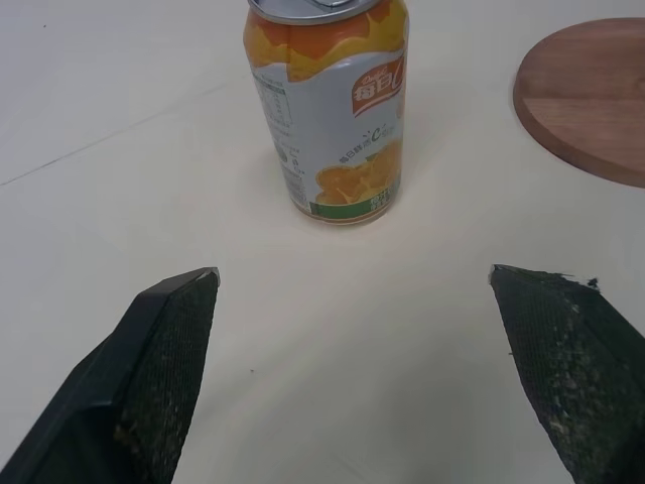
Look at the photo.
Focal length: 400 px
| closer one (point [445, 156], the upright can at [329, 107]) | the upright can at [329, 107] |
| nearer of point [352, 292] and point [164, 346] | point [164, 346] |
| point [511, 86] depth value | 25.7 centimeters |
